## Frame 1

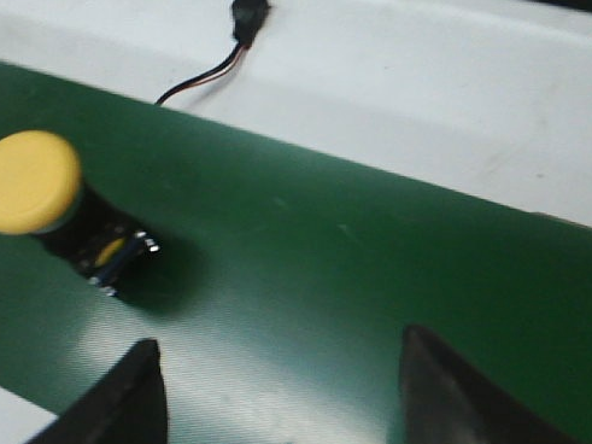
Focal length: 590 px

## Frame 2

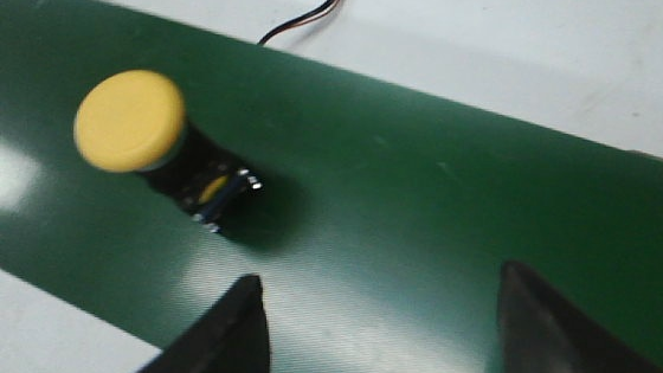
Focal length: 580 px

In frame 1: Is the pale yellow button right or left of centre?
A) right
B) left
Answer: B
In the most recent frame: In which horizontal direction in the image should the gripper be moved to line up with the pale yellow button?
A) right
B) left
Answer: B
